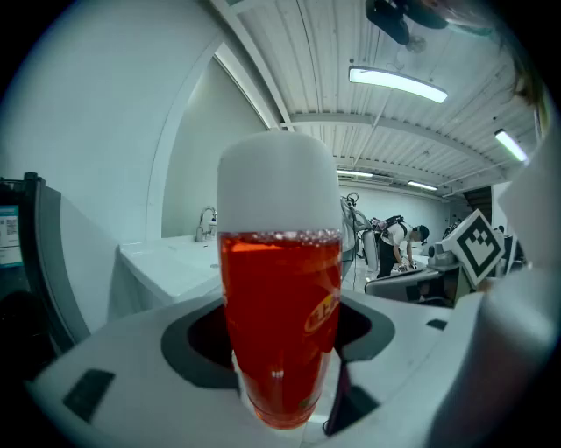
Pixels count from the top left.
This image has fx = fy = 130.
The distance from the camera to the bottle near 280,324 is 5.8 cm.
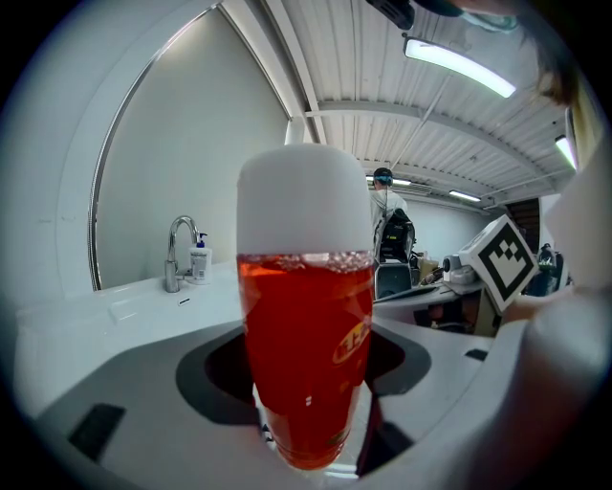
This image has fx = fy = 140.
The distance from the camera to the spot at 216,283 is 55.4 cm.
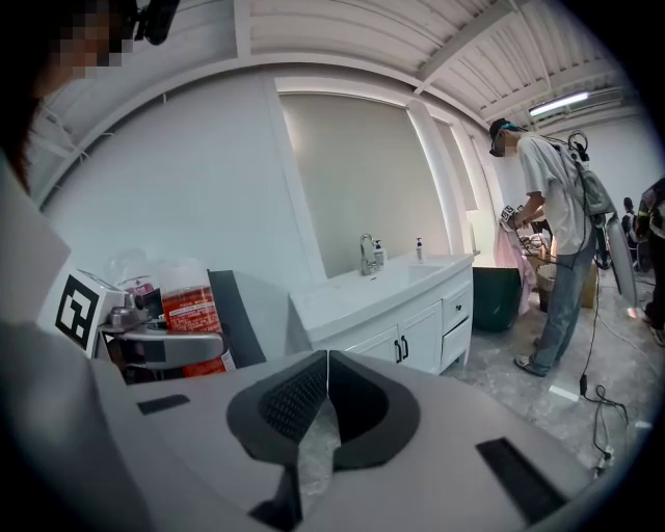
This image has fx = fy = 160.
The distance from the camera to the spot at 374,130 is 115.8 cm.
